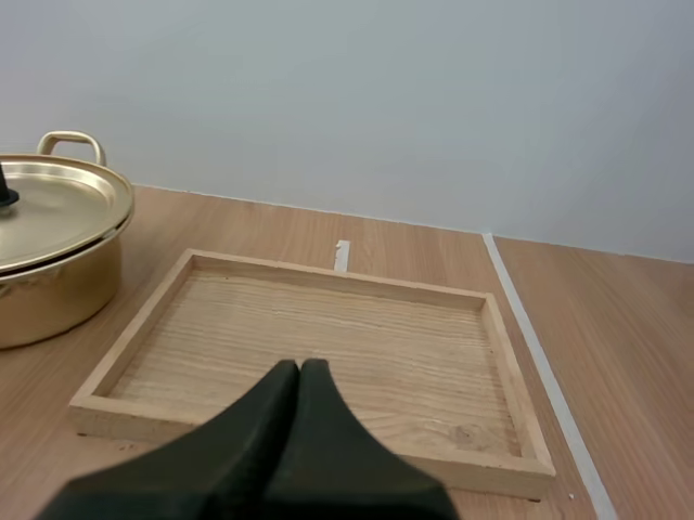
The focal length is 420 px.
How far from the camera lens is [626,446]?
0.882ft

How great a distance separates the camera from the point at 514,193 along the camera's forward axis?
0.463 metres

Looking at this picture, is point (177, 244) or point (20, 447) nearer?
point (20, 447)

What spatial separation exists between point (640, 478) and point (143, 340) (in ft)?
1.062

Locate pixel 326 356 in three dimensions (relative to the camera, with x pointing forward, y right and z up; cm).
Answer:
(29.1, -1.6, -6.4)

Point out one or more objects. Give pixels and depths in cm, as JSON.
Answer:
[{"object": "tray", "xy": [315, 326], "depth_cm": 31.4}]

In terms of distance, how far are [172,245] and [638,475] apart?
1.306 feet

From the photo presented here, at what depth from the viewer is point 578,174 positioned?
447 millimetres

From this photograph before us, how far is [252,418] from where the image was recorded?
0.253 ft

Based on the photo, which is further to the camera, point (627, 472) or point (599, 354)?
point (599, 354)

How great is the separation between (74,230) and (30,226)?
0.92 inches

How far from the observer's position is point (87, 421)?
0.737ft

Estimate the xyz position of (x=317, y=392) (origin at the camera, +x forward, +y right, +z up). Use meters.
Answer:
(0.093, -0.007, -0.029)

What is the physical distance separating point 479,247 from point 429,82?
181 millimetres

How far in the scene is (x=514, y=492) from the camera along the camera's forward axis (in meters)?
0.229

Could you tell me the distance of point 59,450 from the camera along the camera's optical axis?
22.2cm

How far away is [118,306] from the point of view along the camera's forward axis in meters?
0.318

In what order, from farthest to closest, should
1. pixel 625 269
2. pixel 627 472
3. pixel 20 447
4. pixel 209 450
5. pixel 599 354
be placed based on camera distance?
pixel 625 269, pixel 599 354, pixel 627 472, pixel 20 447, pixel 209 450
